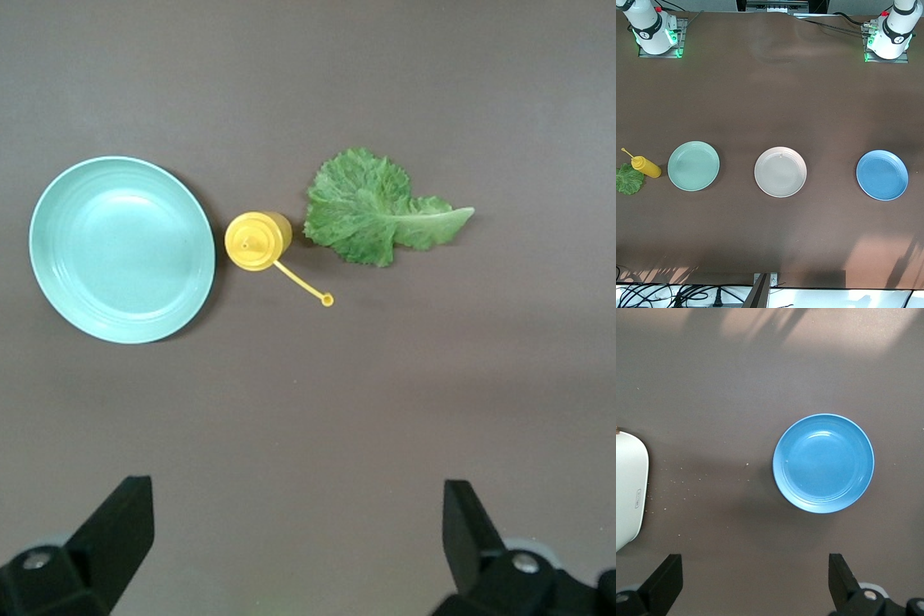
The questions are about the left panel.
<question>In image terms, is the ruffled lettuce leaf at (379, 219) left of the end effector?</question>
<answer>No.</answer>
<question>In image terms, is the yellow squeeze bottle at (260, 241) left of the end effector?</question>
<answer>Yes.</answer>
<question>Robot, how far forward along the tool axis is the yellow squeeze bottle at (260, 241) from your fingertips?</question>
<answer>25 centimeters.</answer>
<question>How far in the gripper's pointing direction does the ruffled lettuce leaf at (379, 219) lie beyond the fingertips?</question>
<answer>37 centimeters.</answer>
